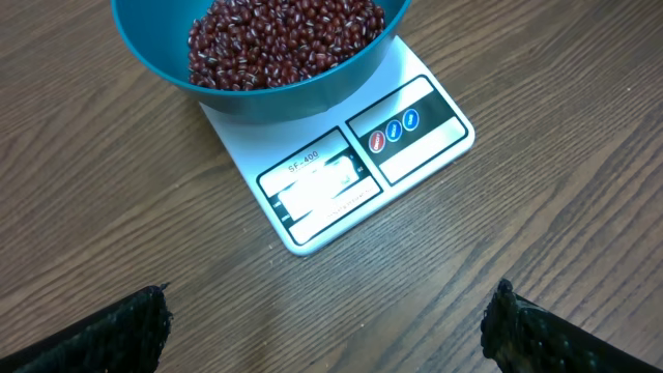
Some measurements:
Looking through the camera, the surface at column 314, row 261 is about 22.9 cm away.
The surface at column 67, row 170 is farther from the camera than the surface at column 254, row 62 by 4.6 cm.
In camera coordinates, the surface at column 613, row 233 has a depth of 21.9 cm.
